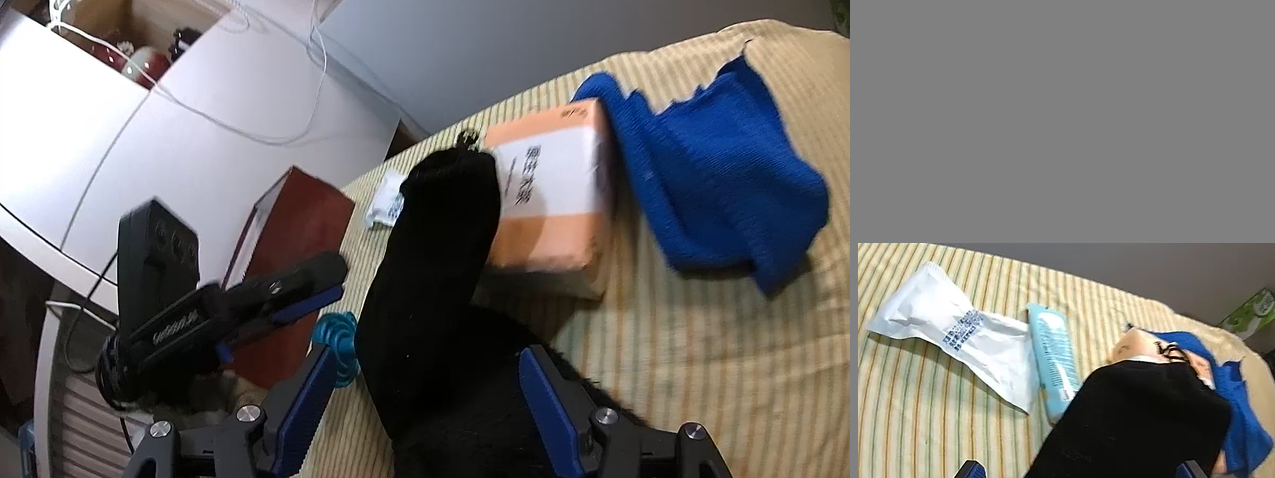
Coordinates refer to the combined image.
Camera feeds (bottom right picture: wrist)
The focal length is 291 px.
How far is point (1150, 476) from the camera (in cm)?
13.7
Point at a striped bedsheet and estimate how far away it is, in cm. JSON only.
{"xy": [864, 412], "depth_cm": 13.5}
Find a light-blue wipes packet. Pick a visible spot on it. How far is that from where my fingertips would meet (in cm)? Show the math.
Where the fingertips would meet: at (1080, 462), depth ≈ 13.1 cm
Light-blue wipes packet: at (1056, 359), depth ≈ 20.0 cm
Forward = object depth - fingertip depth = 20.0 - 13.1 = 6.9 cm
Right of the fingertips ≈ -1.7 cm
Down from the fingertips ≈ -5.4 cm
Distance = √(forward² + right² + down²) = √(6.9² + (-1.7)² + (-5.4)²) = 8.9 cm
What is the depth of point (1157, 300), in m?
0.79
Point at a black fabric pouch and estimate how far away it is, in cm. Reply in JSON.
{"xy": [1110, 473], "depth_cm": 13.6}
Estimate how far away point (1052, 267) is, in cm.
65.4
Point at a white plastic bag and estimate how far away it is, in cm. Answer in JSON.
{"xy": [954, 327], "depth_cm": 17.1}
